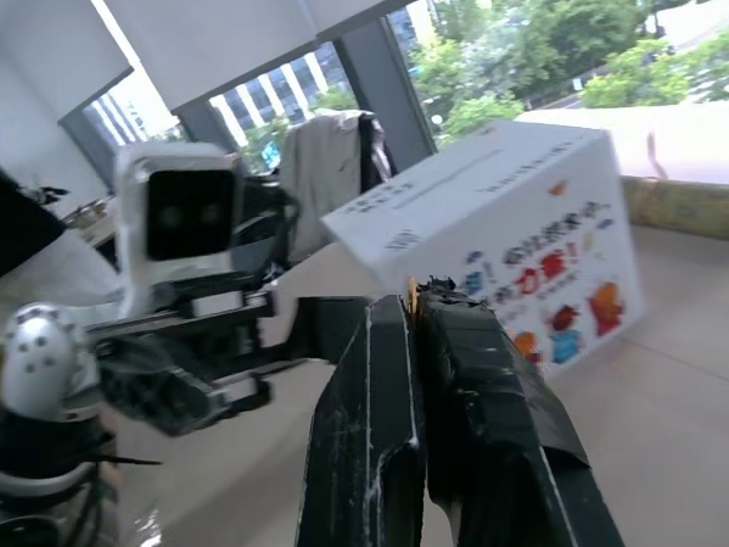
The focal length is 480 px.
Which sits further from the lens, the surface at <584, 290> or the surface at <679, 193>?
I'd go with the surface at <679, 193>.
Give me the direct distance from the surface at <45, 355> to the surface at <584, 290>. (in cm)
About 33.3 centimetres, straight-line.
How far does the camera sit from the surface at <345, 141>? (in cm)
That's 98.7 centimetres.
